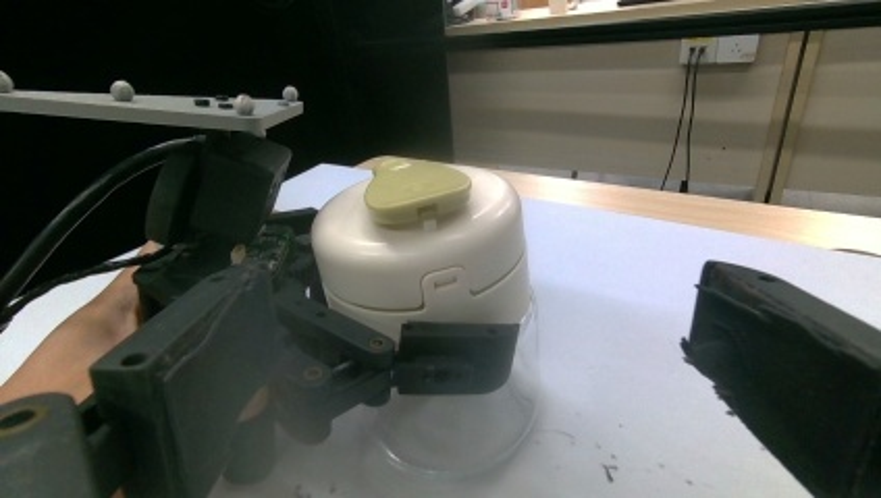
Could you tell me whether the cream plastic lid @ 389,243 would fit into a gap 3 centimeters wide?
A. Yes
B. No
B
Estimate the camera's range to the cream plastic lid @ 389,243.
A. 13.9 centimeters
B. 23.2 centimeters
A
